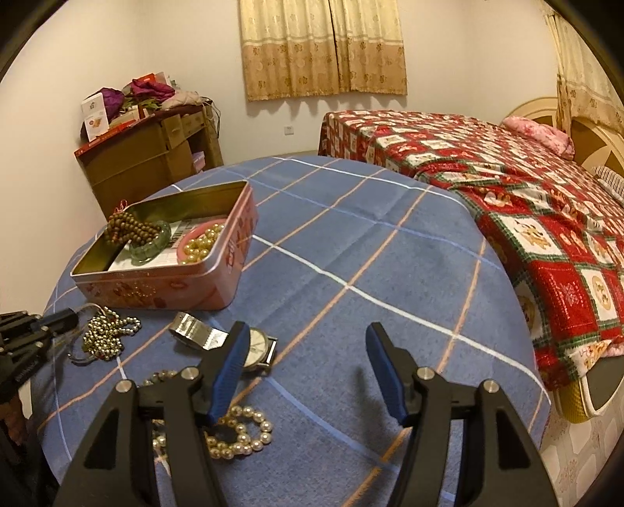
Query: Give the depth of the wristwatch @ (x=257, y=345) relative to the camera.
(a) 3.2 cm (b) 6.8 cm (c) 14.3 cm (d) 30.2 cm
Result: (c)
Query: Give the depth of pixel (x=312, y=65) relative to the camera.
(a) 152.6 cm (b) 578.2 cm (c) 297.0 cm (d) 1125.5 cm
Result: (a)
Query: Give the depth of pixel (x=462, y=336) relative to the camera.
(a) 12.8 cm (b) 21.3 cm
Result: (a)
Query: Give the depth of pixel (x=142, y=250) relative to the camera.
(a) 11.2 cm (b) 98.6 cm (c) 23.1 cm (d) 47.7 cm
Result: (c)
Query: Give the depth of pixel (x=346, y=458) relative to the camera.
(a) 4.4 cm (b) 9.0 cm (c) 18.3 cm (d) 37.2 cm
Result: (b)
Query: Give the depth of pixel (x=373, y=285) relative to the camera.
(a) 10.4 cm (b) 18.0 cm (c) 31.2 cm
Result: (b)
